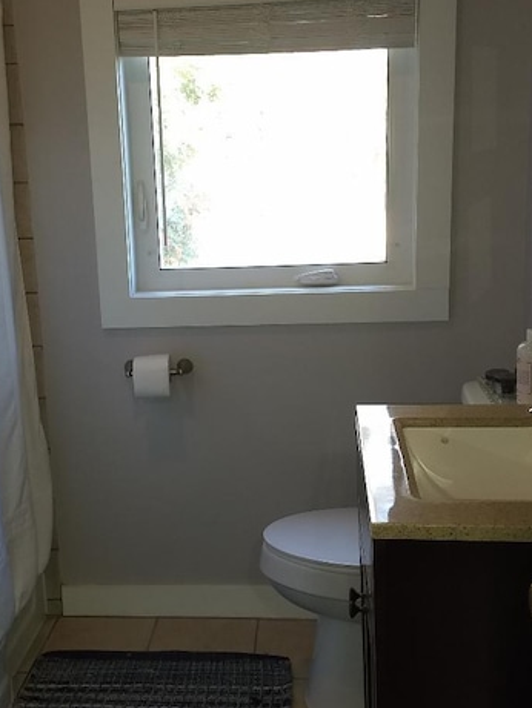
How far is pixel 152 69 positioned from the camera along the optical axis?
2636mm

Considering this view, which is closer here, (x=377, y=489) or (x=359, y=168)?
(x=377, y=489)

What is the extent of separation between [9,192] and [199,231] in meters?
0.54

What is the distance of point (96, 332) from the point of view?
277 centimetres

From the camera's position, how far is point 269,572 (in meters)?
2.41

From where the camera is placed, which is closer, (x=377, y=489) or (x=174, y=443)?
(x=377, y=489)

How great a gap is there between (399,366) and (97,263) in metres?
0.90

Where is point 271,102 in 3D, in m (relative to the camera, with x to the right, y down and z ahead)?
(0.01, -0.70, 2.67)

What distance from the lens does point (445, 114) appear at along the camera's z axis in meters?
2.56

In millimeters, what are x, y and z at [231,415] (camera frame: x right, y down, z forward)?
(-101, 178, 2812)

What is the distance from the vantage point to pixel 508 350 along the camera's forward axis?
8.85 ft

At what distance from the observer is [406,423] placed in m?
2.02

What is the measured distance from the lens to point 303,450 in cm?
283

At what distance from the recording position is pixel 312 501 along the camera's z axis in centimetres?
287

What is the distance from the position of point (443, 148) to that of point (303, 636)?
1443 millimetres

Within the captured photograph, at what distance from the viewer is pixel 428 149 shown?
2.58 meters

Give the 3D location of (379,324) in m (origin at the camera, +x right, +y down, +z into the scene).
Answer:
(0.31, -0.08, 2.72)

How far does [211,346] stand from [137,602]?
84 centimetres

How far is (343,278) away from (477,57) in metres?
0.68

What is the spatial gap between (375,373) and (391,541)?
1.33 m
